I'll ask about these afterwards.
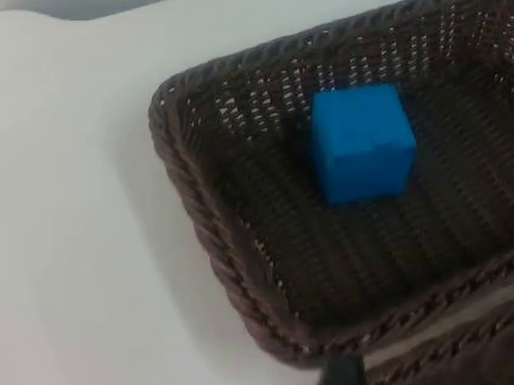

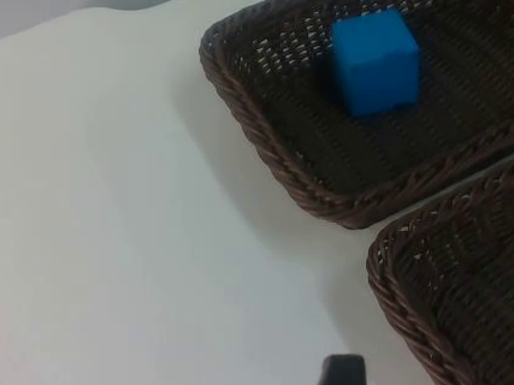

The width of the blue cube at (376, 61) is 6.1cm.
